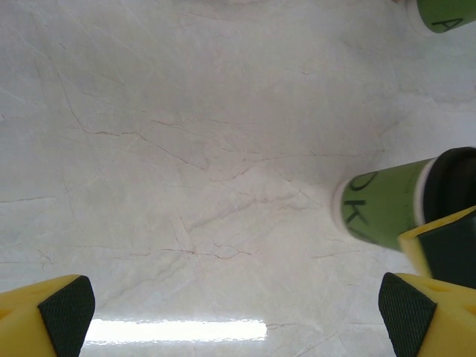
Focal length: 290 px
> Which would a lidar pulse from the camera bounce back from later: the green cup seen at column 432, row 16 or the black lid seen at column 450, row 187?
the green cup
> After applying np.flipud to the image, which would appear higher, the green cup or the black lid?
the black lid
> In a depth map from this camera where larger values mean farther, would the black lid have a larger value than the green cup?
no
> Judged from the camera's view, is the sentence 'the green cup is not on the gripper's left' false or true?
true
